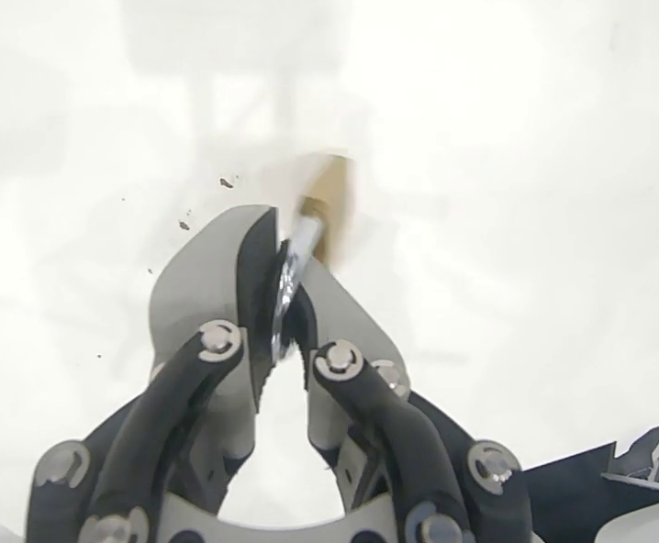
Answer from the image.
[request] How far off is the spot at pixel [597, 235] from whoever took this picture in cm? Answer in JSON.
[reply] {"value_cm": 19.5}
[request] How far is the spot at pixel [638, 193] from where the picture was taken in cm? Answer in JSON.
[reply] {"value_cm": 18.5}
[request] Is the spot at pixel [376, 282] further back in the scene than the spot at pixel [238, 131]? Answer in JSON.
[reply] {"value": true}
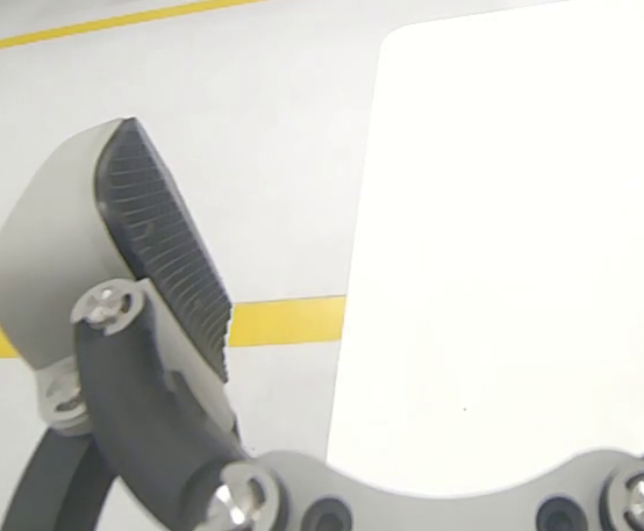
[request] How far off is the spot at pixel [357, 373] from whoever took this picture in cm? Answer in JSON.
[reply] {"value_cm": 32.6}
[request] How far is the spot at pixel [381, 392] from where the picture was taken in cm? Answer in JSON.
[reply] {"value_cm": 31.6}
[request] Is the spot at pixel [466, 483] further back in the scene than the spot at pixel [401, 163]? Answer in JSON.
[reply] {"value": false}
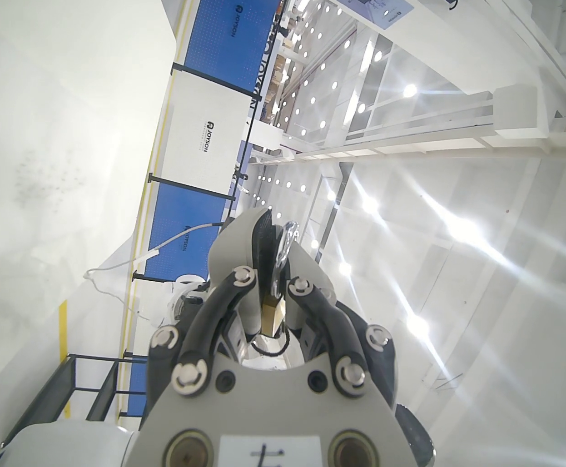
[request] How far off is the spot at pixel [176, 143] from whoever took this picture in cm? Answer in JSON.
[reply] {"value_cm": 278.8}
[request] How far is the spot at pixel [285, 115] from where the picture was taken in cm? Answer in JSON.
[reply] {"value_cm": 1009.8}
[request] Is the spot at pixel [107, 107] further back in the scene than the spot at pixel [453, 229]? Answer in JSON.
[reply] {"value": false}
